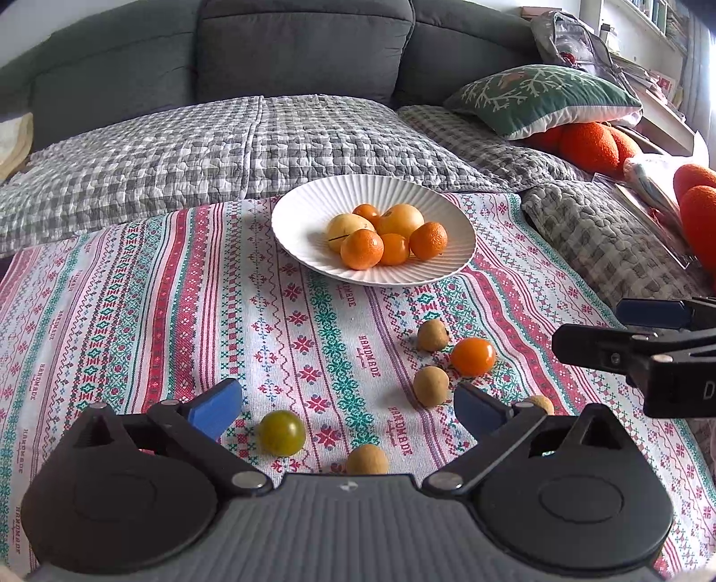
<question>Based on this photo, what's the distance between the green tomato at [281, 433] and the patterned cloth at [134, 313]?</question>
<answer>about 19.3 cm</answer>
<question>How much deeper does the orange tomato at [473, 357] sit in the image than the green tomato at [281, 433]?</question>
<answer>about 5.5 cm</answer>
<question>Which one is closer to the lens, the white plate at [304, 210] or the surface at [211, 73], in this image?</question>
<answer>the white plate at [304, 210]</answer>
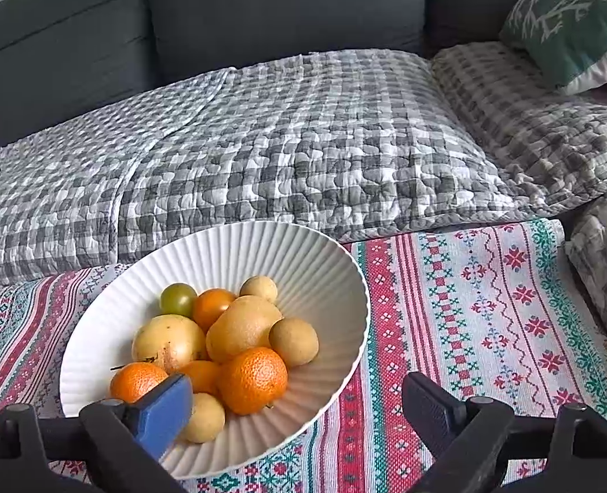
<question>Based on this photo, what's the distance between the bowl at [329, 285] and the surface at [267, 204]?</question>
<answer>about 12.1 cm</answer>
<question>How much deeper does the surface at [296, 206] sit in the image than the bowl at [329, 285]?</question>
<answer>about 8.3 cm</answer>
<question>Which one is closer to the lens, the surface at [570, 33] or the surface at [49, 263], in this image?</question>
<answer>the surface at [570, 33]</answer>
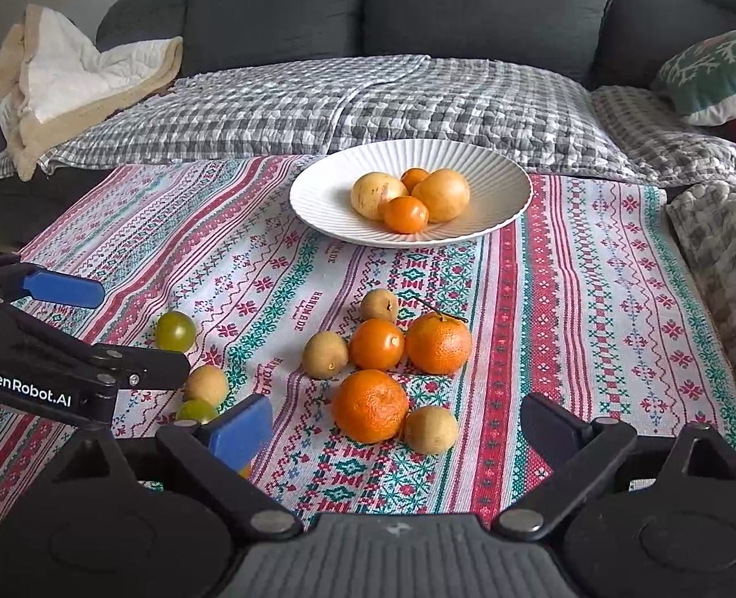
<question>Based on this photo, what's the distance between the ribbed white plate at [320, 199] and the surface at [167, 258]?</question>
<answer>about 15.4 cm</answer>
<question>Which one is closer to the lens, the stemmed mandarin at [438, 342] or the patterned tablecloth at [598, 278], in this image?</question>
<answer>the stemmed mandarin</answer>
